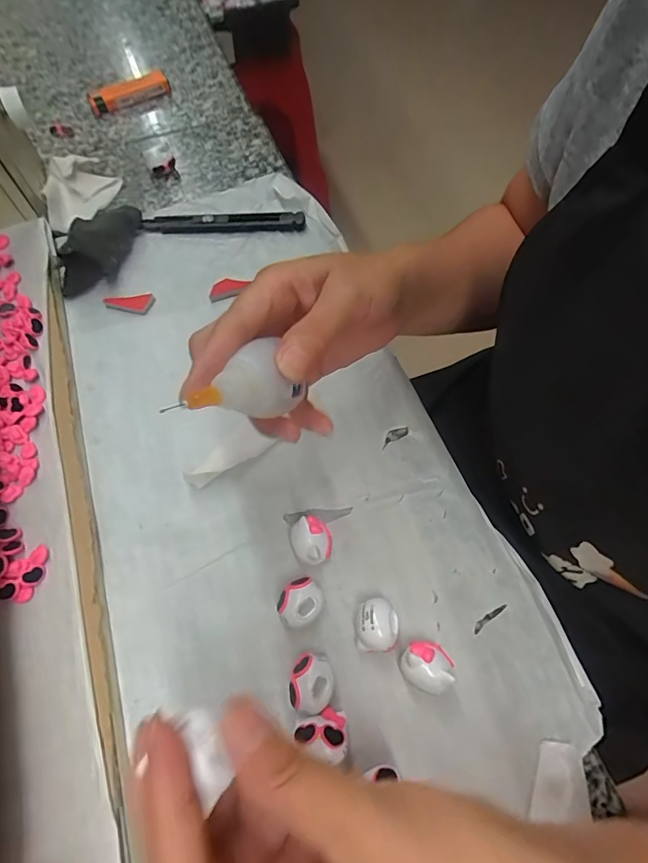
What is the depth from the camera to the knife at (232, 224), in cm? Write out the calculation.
Edges: (139, 226), (305, 221)
Physical size across the line of sight ≈ 13.4 cm
Apparent size = √((305 − 139)² + (226 − 221)²) = 166 px
Focal length ≈ 460 px
Distance = focal length × physical size / apparent size = 460 × 13.4 / 166 = 37.1 cm
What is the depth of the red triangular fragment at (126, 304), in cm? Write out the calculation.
Edges: (105, 305), (155, 300)
Physical size across the line of sight ≈ 3.8 cm
Apparent size = √((155 − 105)² + (305 − 300)²) = 50 px
Distance = focal length × physical size / apparent size = 460 × 3.8 / 50 = 35.0 cm
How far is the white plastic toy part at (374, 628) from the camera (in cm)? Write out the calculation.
Edges: (377, 596), (377, 652)
Physical size across the line of sight ≈ 2.9 cm
Apparent size = 652 − 596 = 56 px
Distance = focal length × physical size / apparent size = 460 × 2.9 / 56 = 23.8 cm
